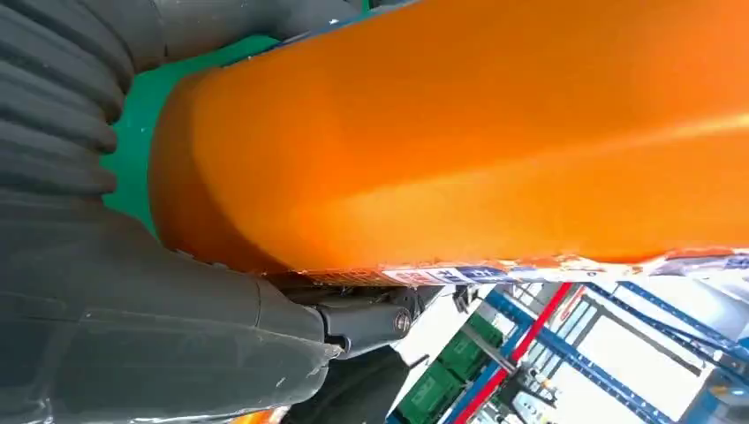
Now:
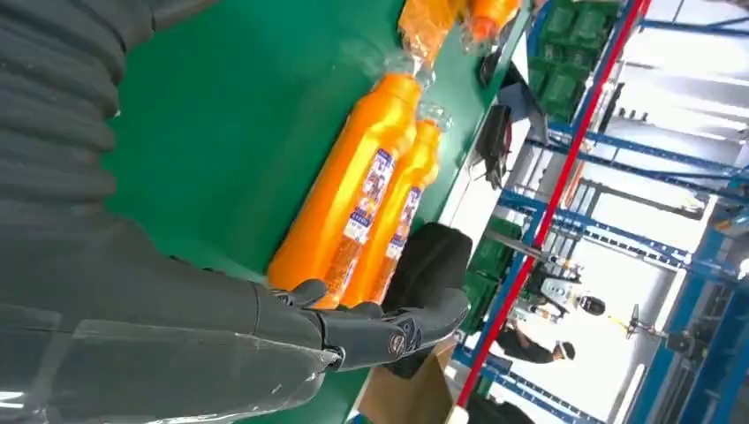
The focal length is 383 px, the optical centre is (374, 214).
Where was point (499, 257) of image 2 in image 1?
[472, 359]
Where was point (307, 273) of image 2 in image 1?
hidden
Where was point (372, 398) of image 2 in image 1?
out of view
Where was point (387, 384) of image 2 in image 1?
out of view
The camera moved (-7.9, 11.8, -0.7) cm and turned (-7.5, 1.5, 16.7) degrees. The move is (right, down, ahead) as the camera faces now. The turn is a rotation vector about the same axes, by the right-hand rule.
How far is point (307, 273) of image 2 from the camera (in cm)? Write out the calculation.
In image 1: hidden, so can't triangulate
Estimated depth ≈ 38.6 cm
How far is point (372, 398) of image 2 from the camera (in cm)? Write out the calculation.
In image 1: out of view, so can't triangulate
Estimated depth ≈ 87.8 cm
